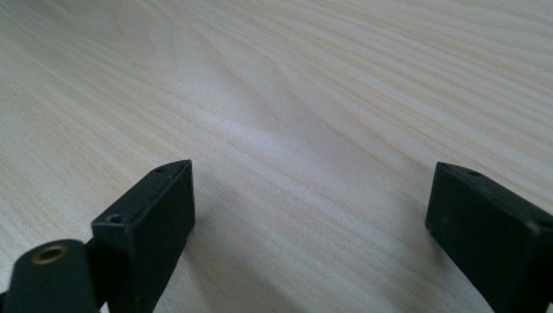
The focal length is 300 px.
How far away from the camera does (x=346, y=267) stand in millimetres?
96

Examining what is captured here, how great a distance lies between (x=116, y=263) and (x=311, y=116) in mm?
88

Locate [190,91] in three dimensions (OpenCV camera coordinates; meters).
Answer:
(-0.038, -0.029, 0.132)

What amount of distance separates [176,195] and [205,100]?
63 mm

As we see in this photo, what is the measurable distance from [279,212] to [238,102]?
0.051 m

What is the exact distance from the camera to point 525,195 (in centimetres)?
10.5

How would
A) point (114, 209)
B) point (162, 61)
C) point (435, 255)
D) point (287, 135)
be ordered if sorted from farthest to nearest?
point (162, 61)
point (287, 135)
point (435, 255)
point (114, 209)

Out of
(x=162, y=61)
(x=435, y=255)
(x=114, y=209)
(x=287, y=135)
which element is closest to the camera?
(x=114, y=209)

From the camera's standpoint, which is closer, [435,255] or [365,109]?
[435,255]

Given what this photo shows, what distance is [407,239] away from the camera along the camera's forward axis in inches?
3.91

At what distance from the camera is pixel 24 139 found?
0.123 m

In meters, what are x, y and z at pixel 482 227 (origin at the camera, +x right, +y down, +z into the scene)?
(0.047, 0.016, 0.069)

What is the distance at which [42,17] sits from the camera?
0.520ft

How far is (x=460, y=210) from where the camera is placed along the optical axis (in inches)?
2.95

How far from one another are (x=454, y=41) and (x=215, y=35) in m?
0.116

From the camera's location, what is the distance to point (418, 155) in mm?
114

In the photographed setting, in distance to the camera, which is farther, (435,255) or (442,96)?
(442,96)

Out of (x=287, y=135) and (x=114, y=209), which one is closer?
(x=114, y=209)

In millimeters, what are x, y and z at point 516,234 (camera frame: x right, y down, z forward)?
(49, 16, 61)

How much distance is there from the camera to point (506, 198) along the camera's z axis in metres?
0.066

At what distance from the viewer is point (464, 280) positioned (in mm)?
93

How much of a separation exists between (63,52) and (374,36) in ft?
0.494
